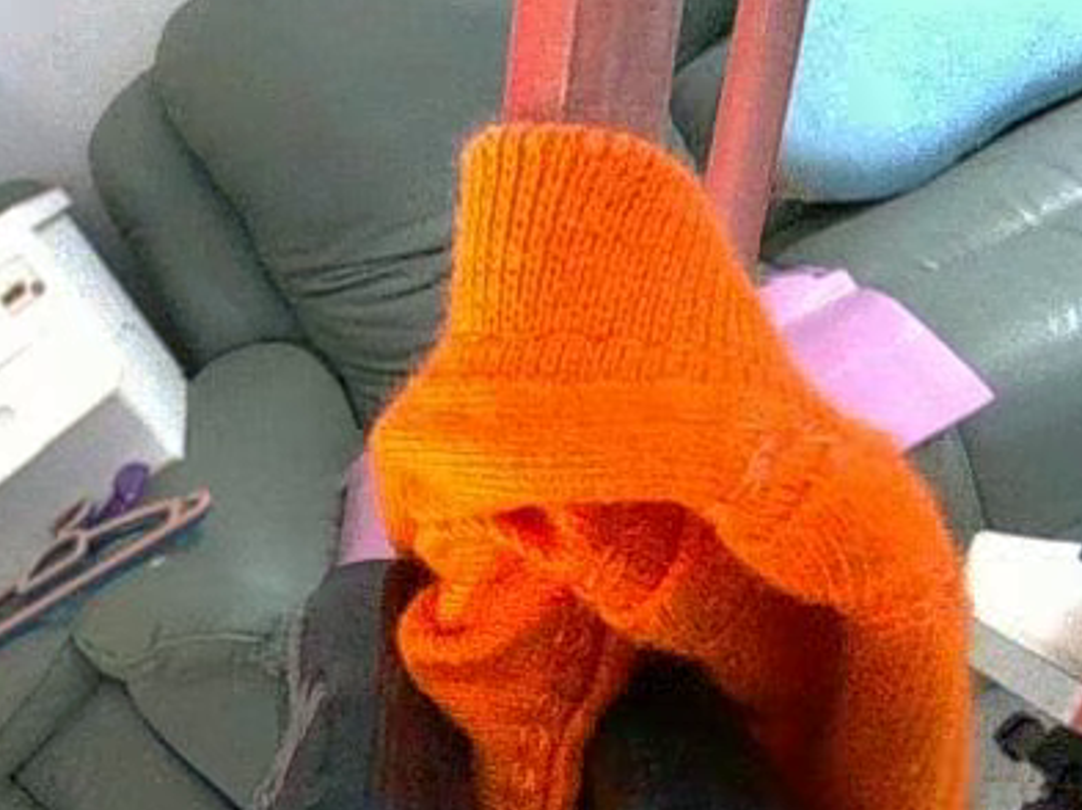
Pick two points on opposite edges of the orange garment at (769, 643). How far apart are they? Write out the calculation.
Physical size ~ 3.2 cm
Edge pixels: (424, 689), (967, 617)
Size in the image = sqrt((967 - 424)**2 + (689 - 617)**2) = 548 px
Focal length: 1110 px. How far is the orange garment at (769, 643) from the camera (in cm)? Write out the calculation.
Distance from the camera = focal length * physical size / size in the image = 1110 * 3.2 / 548 = 6.5 cm
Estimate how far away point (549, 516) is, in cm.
6.6
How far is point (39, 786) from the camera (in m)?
1.12
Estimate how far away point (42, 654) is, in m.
1.06
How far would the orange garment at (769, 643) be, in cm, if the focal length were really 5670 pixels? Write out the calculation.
Distance from the camera = focal length * physical size / size in the image = 5670 * 3.2 / 548 = 33.1 cm
